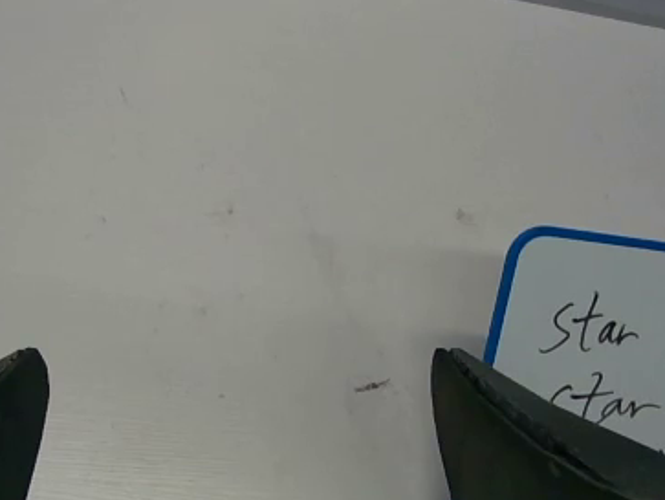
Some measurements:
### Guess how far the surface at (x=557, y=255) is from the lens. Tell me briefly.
42.9 cm from the camera.

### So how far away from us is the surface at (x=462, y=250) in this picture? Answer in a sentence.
The camera is 58.5 cm from the surface at (x=462, y=250).

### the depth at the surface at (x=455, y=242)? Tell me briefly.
Depth: 58.6 cm.

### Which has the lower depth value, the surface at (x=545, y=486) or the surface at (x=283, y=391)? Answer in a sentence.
It's the surface at (x=545, y=486).

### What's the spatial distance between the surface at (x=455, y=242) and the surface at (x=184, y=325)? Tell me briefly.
22.6 cm or so.

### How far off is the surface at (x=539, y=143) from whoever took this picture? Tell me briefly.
Around 65.5 cm.

